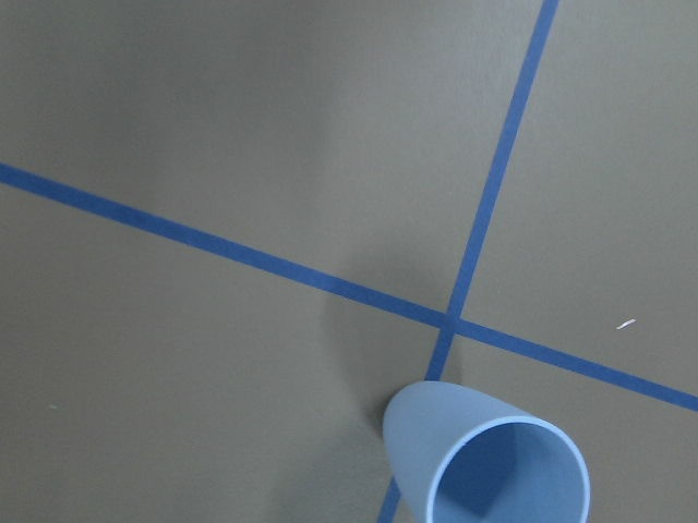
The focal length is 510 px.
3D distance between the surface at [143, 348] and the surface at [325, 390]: 10.9 centimetres
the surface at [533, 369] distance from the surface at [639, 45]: 22.6 centimetres
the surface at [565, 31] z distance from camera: 32.4 centimetres
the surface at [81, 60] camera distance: 27.7 centimetres
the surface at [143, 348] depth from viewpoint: 29.1 centimetres
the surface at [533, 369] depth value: 33.4 centimetres
